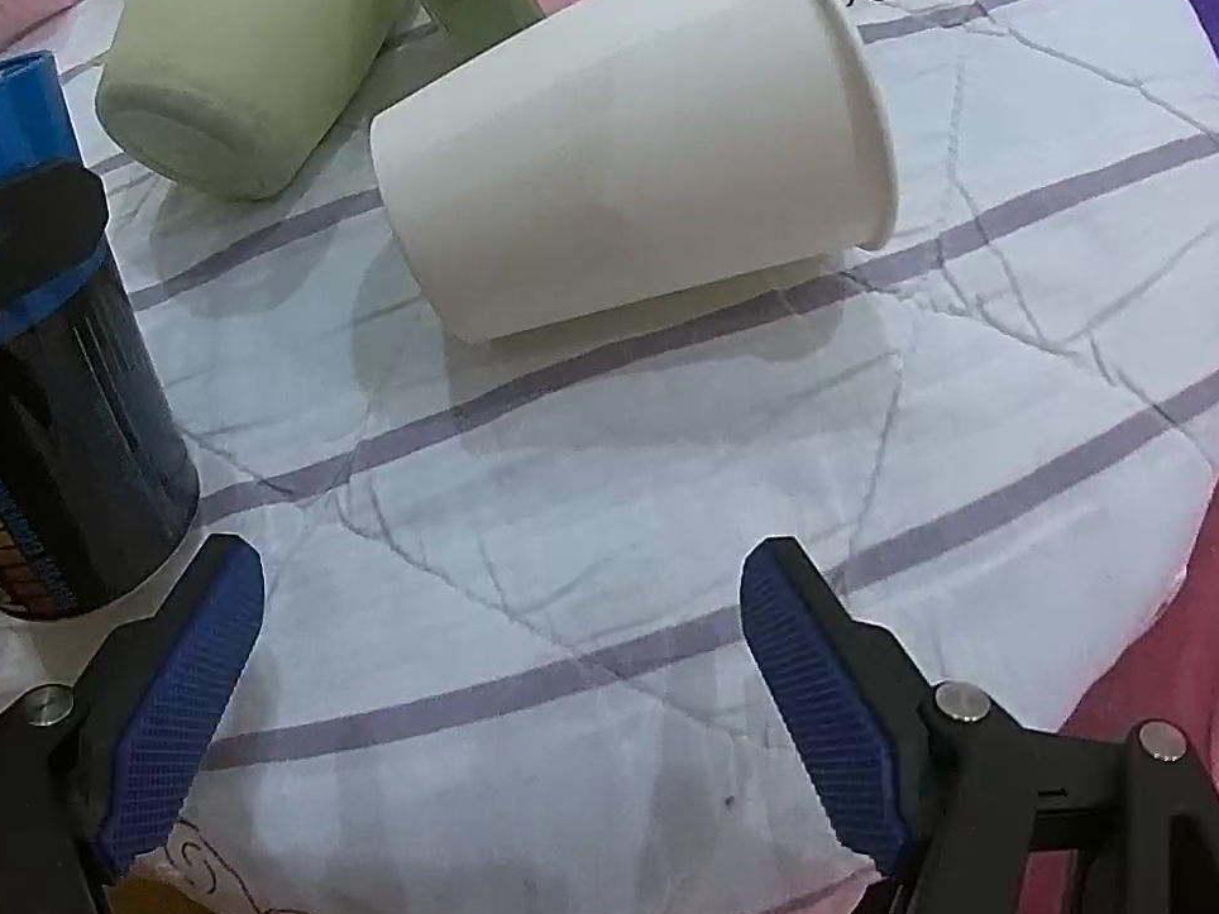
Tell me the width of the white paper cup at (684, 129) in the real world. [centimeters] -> 5.7 centimeters.
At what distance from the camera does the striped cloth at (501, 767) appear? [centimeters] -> 13.6 centimeters.
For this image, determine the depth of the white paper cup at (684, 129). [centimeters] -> 12.2 centimeters.
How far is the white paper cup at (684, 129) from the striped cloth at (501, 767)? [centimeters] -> 12.2 centimeters.
